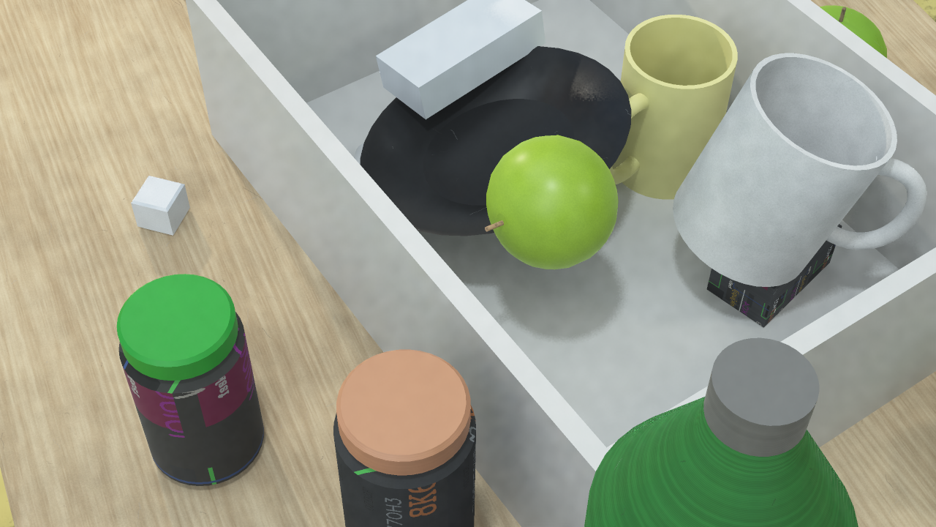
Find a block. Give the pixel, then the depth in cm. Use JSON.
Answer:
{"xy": [459, 52], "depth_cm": 80.0}

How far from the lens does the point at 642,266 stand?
80.2 centimetres

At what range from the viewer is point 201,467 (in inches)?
26.99

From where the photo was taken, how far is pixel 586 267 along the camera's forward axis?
801 millimetres

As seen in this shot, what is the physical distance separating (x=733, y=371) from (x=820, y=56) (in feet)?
1.472

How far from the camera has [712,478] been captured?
38.8cm

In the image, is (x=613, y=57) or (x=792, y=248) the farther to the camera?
(x=613, y=57)

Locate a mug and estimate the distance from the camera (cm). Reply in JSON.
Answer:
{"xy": [669, 108], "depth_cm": 77.9}

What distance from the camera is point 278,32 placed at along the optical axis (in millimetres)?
835

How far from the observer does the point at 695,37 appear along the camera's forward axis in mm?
814

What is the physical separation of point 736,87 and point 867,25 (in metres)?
0.092

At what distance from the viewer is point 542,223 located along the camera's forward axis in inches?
25.95

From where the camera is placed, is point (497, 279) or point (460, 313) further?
point (497, 279)

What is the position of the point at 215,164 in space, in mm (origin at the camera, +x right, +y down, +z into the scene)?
(-163, -64, 858)

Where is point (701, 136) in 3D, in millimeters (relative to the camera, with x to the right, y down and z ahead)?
(140, -76, 799)

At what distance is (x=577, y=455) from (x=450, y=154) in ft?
0.880

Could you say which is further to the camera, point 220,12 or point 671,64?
point 671,64

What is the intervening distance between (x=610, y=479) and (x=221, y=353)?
263mm

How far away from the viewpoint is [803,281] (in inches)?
30.75
